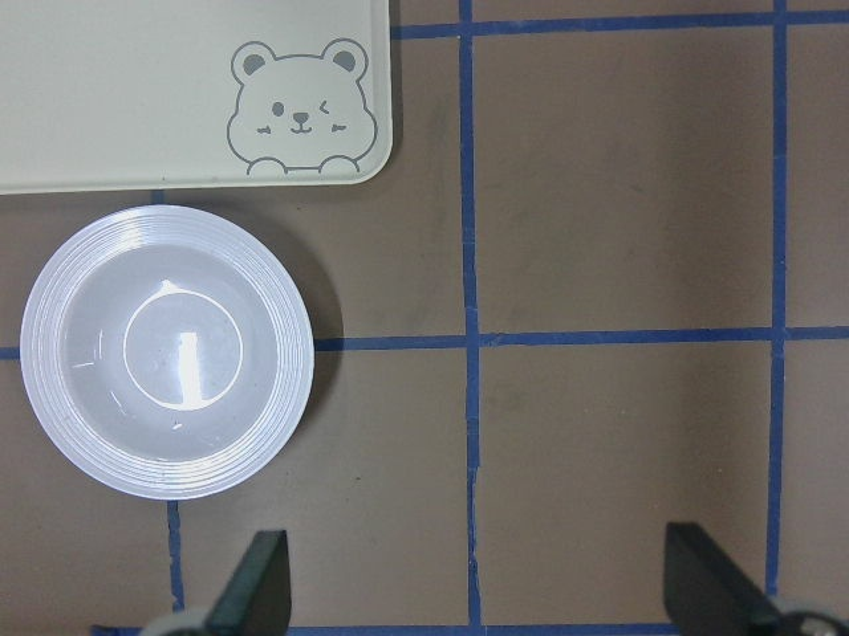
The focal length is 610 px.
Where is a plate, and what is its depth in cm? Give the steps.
Position in the image: (166, 334)
Edges: (167, 206), (167, 498)
Size in pixels = 498 - 206 = 292 px
Physical size ~ 22.2 cm
Distance from the camera = focal length * physical size / size in pixels = 610 * 22.2 / 292 = 46.4 cm
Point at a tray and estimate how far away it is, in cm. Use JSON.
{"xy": [130, 93], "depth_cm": 47.2}
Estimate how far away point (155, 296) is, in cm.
47.8
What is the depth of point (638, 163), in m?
0.47
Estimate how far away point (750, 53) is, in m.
0.46
